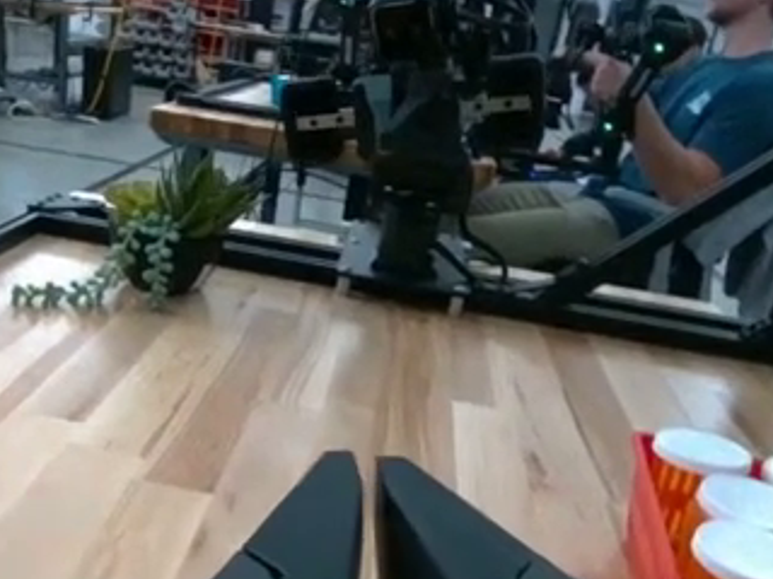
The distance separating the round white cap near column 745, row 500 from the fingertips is 318 millimeters.
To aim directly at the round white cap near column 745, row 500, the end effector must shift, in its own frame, down.
